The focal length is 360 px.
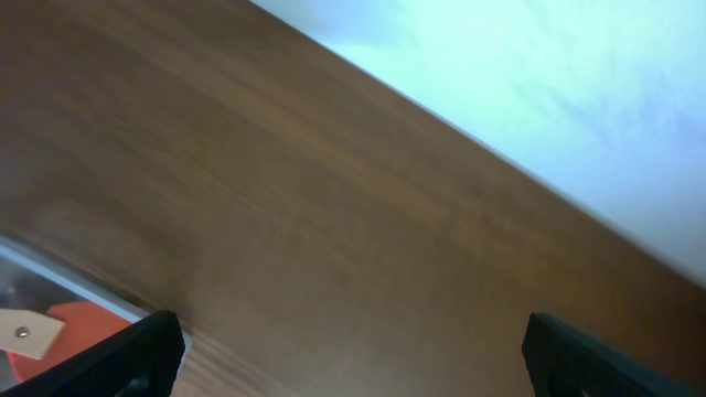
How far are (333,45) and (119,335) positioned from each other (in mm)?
480

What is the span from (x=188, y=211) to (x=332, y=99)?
230 mm

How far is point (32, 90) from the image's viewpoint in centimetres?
40.4

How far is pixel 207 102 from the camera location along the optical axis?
1.454 feet

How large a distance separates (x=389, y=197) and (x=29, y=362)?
1.293 feet

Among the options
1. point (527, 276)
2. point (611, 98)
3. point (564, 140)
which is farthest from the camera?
point (527, 276)

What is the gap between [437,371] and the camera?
0.42 m

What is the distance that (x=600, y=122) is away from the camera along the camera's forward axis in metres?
0.40

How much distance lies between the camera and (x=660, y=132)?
370mm

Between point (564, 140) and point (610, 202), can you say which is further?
point (610, 202)

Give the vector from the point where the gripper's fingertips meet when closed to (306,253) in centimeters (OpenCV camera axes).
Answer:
(-5.1, 3.1, 32.7)

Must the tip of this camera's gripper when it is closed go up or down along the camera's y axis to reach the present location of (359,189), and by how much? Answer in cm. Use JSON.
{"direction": "up", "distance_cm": 4.6}

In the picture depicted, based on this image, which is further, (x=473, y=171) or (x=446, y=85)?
(x=473, y=171)

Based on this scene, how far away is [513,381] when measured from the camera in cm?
43.6

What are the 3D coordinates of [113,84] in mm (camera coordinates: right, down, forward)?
(-283, -136, 425)

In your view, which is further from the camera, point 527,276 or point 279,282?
point 527,276

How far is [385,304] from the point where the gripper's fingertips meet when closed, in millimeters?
347

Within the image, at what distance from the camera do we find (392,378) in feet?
1.33

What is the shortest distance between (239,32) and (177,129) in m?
0.16

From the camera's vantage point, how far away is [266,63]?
473 mm

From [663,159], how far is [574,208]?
5.40 inches

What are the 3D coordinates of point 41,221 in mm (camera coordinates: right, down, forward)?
(-325, 25, 374)

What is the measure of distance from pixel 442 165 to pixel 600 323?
30.2 cm

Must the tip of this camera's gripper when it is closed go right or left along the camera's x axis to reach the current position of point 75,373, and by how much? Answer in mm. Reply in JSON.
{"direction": "left", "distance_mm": 47}

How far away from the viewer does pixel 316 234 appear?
0.43 m

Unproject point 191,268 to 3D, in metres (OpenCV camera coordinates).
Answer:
(-0.174, 0.078, 0.392)

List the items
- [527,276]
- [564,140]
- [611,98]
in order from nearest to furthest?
1. [611,98]
2. [564,140]
3. [527,276]
